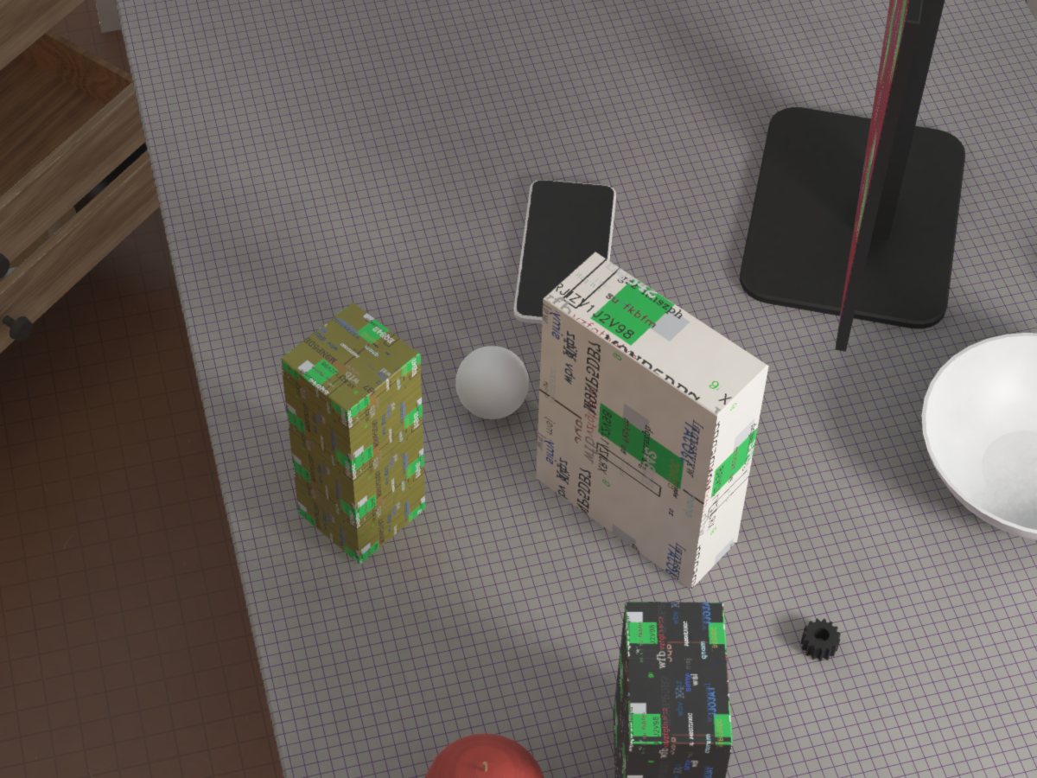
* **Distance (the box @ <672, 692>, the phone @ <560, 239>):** 53 centimetres
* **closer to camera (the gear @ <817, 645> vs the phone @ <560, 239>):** the gear
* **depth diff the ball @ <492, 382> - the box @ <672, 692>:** 27 centimetres
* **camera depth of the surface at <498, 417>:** 168 centimetres
